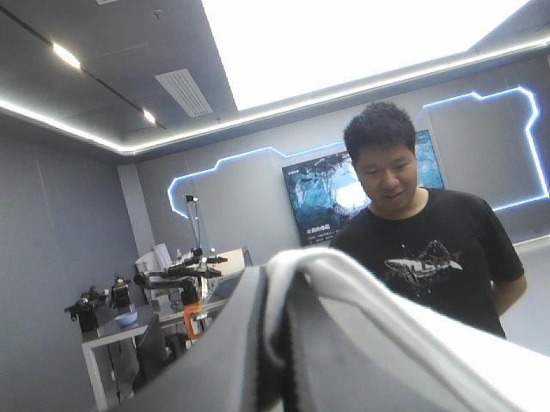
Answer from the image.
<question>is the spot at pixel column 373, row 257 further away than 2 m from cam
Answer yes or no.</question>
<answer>No</answer>
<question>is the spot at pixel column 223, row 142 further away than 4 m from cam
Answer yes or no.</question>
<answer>Yes</answer>
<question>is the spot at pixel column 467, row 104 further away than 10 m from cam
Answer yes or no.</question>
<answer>No</answer>
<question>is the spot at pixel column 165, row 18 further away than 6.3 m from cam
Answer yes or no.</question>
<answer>No</answer>
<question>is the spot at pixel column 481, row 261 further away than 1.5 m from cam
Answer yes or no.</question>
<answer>No</answer>
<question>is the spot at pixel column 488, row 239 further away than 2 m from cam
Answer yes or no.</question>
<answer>No</answer>
